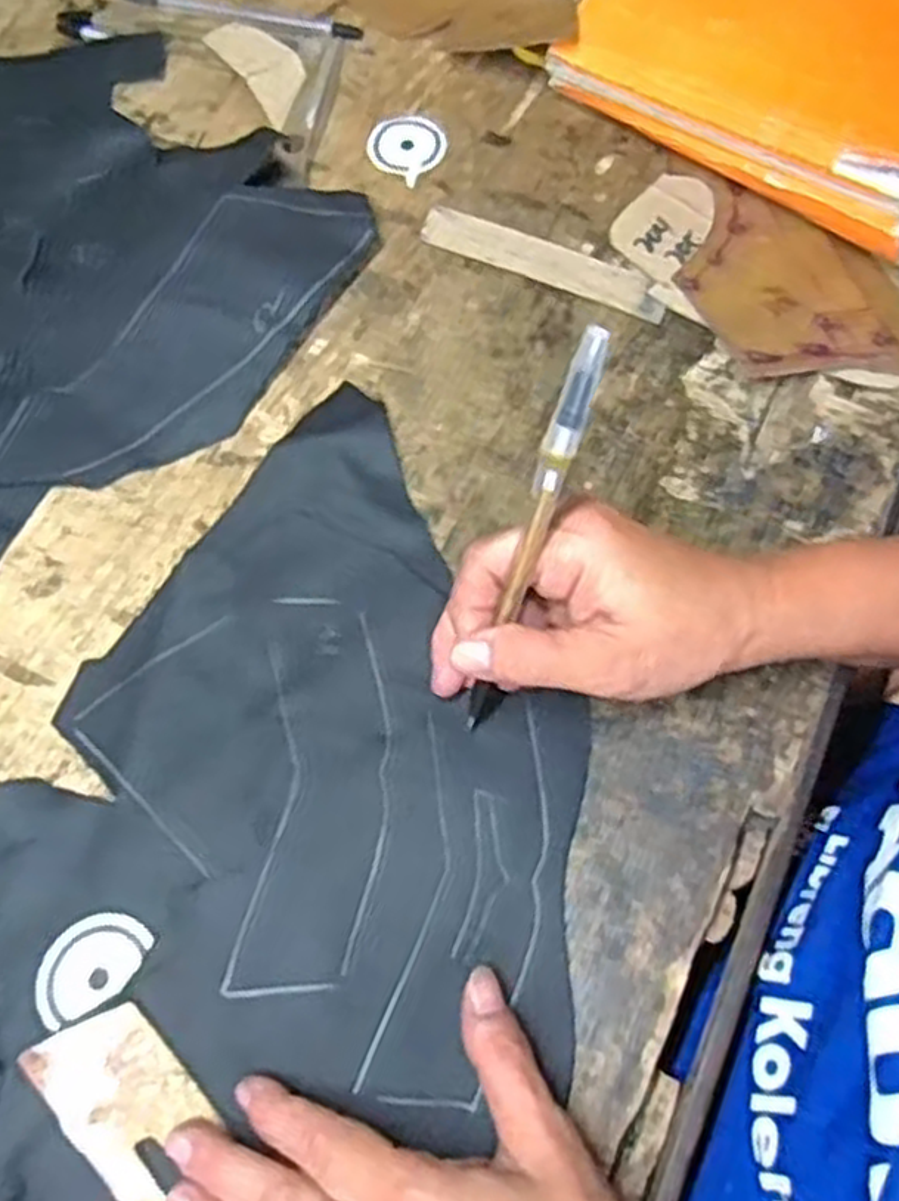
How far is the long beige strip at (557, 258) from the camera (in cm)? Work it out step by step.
Edge pixels: (424, 222), (663, 305)
Physical size across the view ≈ 12.2 cm
Size in the image = √((663 − 424)² + (305 − 222)²) = 253 px
Focal length ≈ 990 px
Depth = focal length × physical size ÷ size in the image = 990 × 12.2 ÷ 253 = 47.7 cm
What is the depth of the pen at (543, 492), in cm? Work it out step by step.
Edge pixels: (600, 326), (471, 726)
Physical size across the view ≈ 14.0 cm
Size in the image = √((600 − 471)² + (726 − 326)²) = 420 px
Depth = focal length × physical size ÷ size in the image = 990 × 14.0 ÷ 420 = 33.0 cm
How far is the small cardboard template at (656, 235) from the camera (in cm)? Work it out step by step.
Edge pixels: (703, 177), (632, 267)
Physical size across the view ≈ 5.6 cm
Size in the image = √((703 − 632)² + (267 − 177)²) = 115 px
Depth = focal length × physical size ÷ size in the image = 990 × 5.6 ÷ 115 = 48.2 cm
